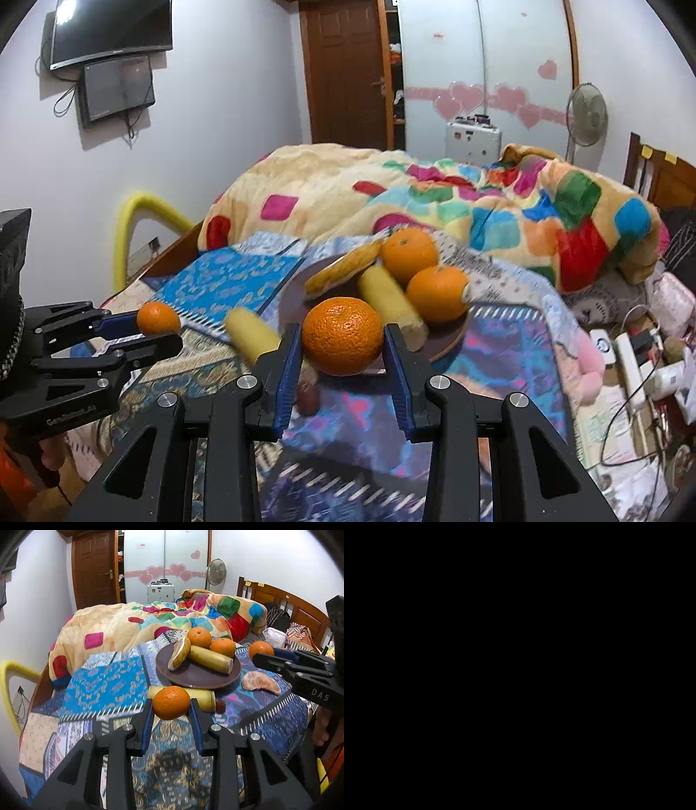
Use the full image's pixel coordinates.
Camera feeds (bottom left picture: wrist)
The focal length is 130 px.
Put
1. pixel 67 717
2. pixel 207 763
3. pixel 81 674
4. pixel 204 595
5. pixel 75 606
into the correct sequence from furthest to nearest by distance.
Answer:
pixel 75 606 → pixel 204 595 → pixel 81 674 → pixel 67 717 → pixel 207 763

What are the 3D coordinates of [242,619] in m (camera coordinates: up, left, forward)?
(0.265, -0.376, 0.605)

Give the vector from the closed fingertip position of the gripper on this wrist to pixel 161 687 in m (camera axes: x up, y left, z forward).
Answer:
(0.005, 0.017, 0.078)

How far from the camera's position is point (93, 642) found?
468 millimetres

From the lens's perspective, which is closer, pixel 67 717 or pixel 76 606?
pixel 67 717

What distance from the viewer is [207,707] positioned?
190 mm

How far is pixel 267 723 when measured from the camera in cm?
17.0

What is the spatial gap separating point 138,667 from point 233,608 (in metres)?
0.655

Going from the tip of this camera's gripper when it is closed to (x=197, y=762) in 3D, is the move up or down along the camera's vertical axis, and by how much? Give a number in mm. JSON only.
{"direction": "down", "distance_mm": 87}

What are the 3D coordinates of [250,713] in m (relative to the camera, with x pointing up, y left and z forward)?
(-0.078, -0.137, 0.193)

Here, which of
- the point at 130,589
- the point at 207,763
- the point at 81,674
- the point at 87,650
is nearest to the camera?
the point at 207,763

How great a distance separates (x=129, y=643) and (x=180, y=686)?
33.8cm

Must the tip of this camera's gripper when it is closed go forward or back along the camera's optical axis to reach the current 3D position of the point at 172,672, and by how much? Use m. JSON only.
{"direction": "forward", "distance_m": 0.137}

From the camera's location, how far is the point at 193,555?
1533 mm

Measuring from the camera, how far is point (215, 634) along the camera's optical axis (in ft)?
1.932

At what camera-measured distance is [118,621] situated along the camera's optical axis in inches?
22.21

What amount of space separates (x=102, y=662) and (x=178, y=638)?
0.275 meters

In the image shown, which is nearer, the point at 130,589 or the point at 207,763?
the point at 207,763

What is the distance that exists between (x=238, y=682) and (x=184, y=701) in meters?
0.200

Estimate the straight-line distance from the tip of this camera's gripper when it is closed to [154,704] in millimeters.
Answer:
29

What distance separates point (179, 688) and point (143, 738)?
0.177 feet

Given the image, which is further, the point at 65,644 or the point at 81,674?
the point at 65,644

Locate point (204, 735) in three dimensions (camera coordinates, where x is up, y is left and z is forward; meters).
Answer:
(-0.042, -0.020, 0.075)

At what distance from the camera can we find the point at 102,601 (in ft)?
6.575

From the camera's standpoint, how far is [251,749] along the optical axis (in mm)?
54

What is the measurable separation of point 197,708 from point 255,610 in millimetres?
719

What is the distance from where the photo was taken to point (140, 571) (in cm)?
151.8
